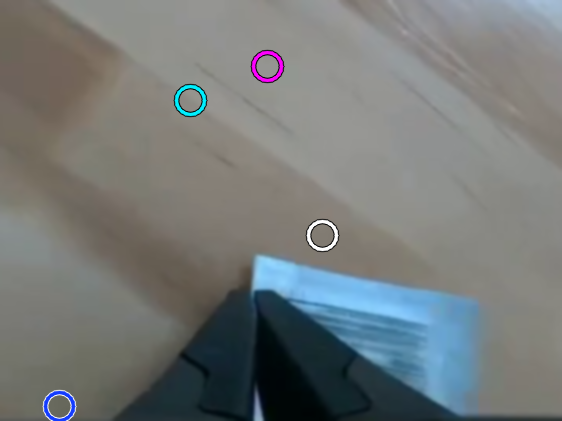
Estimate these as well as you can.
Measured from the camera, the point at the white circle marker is 12.4 centimetres away.
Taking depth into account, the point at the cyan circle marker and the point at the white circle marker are 4.4 centimetres apart.
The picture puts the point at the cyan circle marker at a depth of 11.7 centimetres.
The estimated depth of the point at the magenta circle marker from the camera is 12.4 centimetres.
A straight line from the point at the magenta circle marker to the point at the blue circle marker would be 9.0 centimetres long.
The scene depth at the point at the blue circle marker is 10.0 centimetres.
